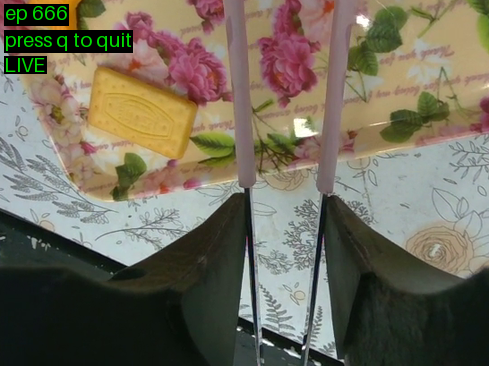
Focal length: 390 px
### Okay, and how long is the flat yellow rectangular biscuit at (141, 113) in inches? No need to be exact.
2

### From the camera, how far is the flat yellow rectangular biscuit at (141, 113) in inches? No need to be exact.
8

